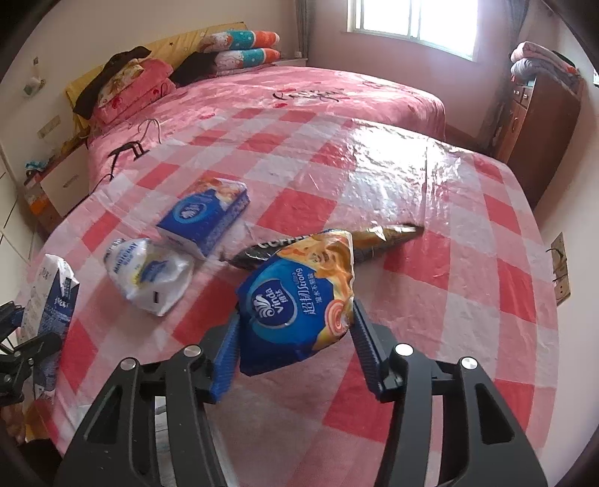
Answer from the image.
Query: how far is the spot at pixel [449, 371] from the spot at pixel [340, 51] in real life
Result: Best guess: 2.975m.
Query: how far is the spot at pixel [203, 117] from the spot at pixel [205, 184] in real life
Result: Best guess: 0.721m.
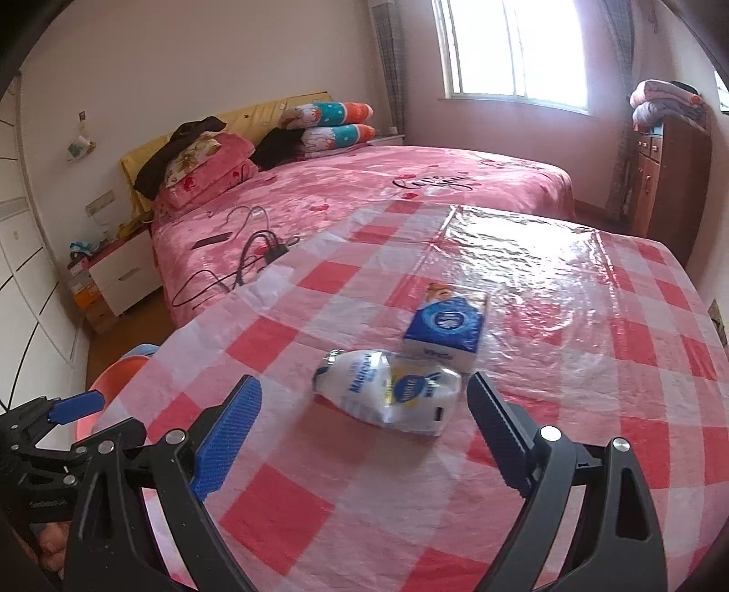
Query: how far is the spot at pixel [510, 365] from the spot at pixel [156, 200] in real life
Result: Best guess: 1.890m.
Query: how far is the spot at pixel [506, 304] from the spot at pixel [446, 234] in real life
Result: Best guess: 0.156m.
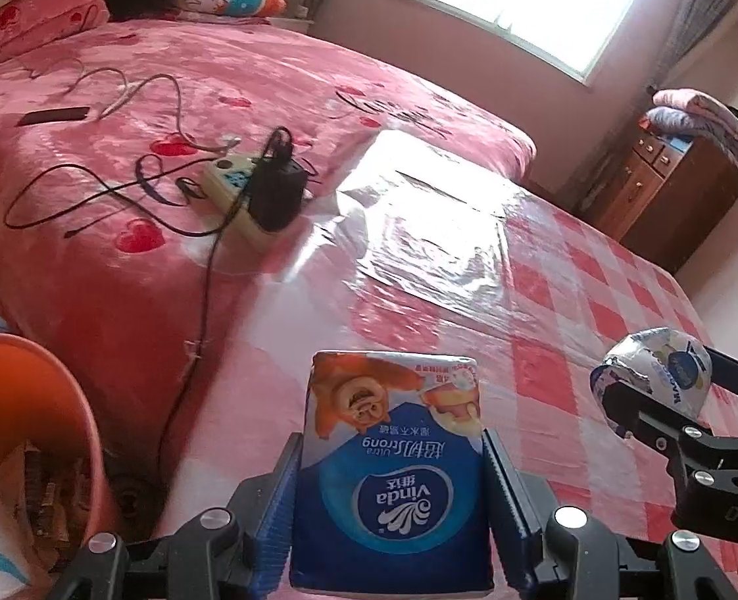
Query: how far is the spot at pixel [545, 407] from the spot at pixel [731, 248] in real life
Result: Best guess: 1.462m.
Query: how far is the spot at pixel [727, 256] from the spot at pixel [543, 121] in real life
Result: Best guess: 1.594m.
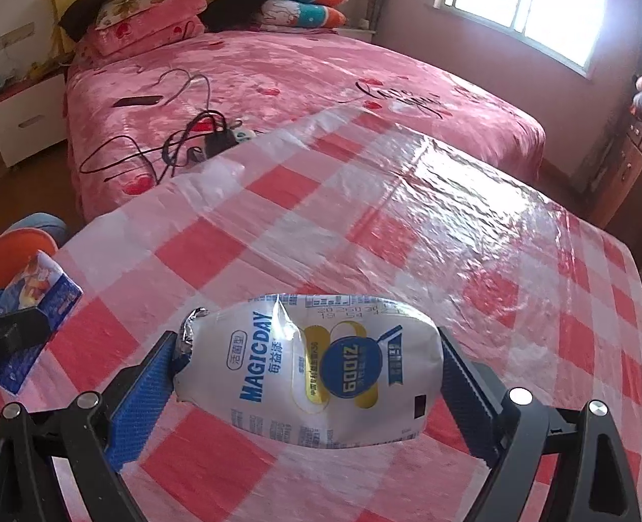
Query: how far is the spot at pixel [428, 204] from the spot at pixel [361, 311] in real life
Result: Best guess: 0.241m.
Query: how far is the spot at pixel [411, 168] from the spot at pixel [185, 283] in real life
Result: Best guess: 0.288m.
